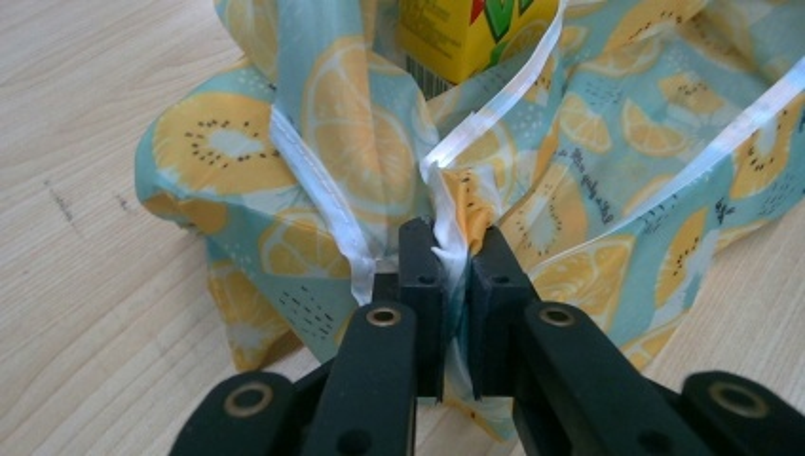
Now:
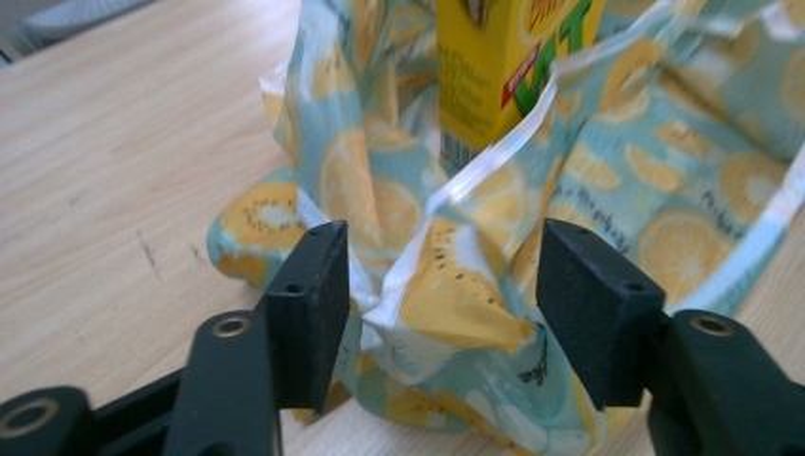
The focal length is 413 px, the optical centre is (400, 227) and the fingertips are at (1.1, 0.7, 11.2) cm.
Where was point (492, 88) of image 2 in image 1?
[461, 0]
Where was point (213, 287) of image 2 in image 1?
[148, 242]
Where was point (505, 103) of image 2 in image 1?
[475, 18]
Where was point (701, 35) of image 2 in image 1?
out of view
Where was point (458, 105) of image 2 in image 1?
[422, 20]
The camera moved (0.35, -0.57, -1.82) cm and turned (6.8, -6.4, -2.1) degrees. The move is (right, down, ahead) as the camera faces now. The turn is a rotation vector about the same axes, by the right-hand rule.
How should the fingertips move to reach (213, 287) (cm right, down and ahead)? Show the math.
Same point in image 1: (148, 242)
Lens distortion: small
Without the rotation = (148, 242) rotated by (-6.8, 6.4, 2.1) degrees = (204, 281)
Disparity in x = 204 - 213 = -9 px, too small to triangulate
Depth by eye ≈ 20.4 cm
Right of the camera = (x - centre x) · depth / focal length = (213 - 400) · 20.4 / 413 = -9.2 cm
Down from the camera = (y - centre y) · depth / focal length = (287 - 227) · 20.4 / 413 = 3.0 cm
From the fingertips = (right, down, depth) - fingertips = (-9.2, 3.0, 20.4) - (1.1, 0.7, 11.2) = (-10.3, 2.3, 9.2) cm
Would closing now pinch that exact spot? no
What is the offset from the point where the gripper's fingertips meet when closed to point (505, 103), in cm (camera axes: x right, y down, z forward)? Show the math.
Same point in image 1: (475, 18)
Lens distortion: small
Without the rotation = (475, 18) rotated by (-6.8, 6.4, 2.1) degrees = (525, 75)
Disparity in y = 75 - 103 = -28 px
Pixels from centre = 75 - 227 = -152 px
Depth = (focal length · move down - pixels from centre · move ahead) / disparity = (413 · (-0.57) - (-152) · (-1.82)) / (-28) = (-235.41 - 276.64) / (-28) = -512.05 / (-28) = 18.3 cm
Right of the camera = (x - centre x) · depth / focal length = (505 - 400) · 18.3 / 413 = 4.7 cm
Down from the camera = (y - centre y) · depth / focal length = (103 - 227) · 18.3 / 413 = -5.5 cm
From the fingertips = (right, down, depth) - fingertips = (4.7, -5.5, 18.3) - (1.1, 0.7, 11.2) = (3.6, -6.2, 7.1) cm
Would closing now pinch that exact spot? no
